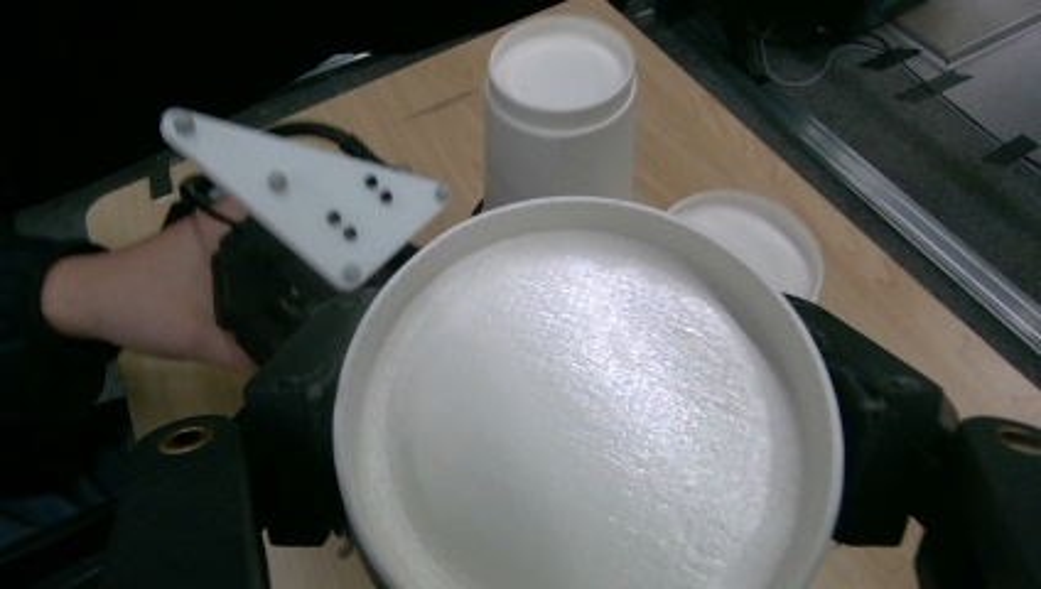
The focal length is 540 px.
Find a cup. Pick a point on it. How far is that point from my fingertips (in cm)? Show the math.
Where the fingertips would meet: at (561, 325), depth ≈ 11.2 cm
Cup: at (561, 62), depth ≈ 22.6 cm
Ahead = object depth - fingertip depth = 22.6 - 11.2 = 11.4 cm
Right of the fingertips ≈ 0.9 cm
Down from the fingertips ≈ -10.5 cm
Total distance = sqrt(ahead^2 + right^2 + down^2) = sqrt(11.4^2 + 0.9^2 + (-10.5)^2) = 15.5 cm
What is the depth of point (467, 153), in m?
0.52
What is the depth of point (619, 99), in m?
0.22
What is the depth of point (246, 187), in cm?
17.3
